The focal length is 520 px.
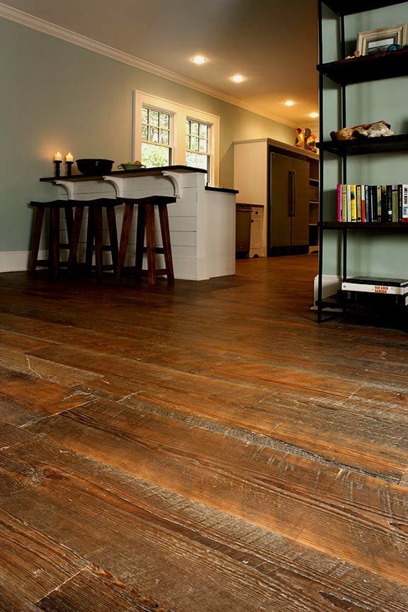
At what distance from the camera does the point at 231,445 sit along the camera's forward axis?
1.12m

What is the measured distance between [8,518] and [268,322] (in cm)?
193

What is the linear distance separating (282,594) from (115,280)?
396cm

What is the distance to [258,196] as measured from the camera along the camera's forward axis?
8.78m

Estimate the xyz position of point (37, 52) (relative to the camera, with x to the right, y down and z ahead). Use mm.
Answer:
(-1746, -2669, 5496)

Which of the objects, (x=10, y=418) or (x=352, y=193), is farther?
(x=352, y=193)

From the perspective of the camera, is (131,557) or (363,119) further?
(363,119)

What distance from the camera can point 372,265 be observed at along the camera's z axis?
2.91 m

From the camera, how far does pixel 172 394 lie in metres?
1.47

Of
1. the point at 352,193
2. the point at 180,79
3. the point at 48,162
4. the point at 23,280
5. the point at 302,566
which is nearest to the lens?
the point at 302,566

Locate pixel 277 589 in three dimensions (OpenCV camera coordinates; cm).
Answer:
(9, 37, 67)

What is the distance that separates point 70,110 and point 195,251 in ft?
8.38

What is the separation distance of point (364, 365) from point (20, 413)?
115cm

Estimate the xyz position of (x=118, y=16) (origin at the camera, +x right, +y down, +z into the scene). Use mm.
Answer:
(-870, -2951, 5332)

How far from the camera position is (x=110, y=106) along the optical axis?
20.9 feet

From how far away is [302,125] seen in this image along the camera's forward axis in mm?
10727

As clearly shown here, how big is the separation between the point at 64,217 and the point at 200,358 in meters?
4.28

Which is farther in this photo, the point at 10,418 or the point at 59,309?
the point at 59,309

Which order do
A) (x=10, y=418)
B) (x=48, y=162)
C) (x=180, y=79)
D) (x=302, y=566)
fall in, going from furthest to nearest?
(x=180, y=79) > (x=48, y=162) > (x=10, y=418) > (x=302, y=566)

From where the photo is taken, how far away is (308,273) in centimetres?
555

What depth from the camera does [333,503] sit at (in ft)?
2.93

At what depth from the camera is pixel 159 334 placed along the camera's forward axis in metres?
2.30

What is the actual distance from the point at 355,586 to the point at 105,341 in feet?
5.26
